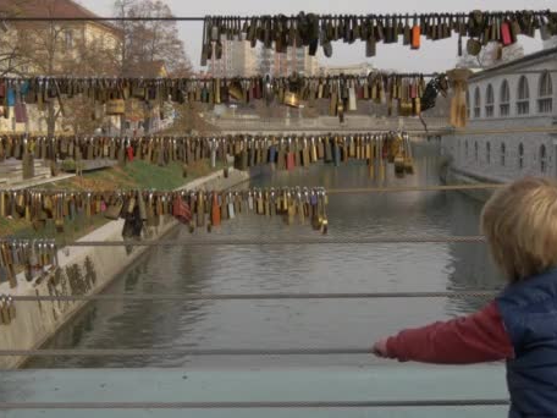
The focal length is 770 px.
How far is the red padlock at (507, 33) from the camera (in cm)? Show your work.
Edges: (504, 21), (508, 45)
Actual size ≈ 11.8 cm
Size in pixels = sqrt((508 - 504)^2 + (45 - 21)^2) = 24 px
Distance from the camera = focal length * actual size / size in pixels = 770 * 11.8 / 24 = 378.6 cm
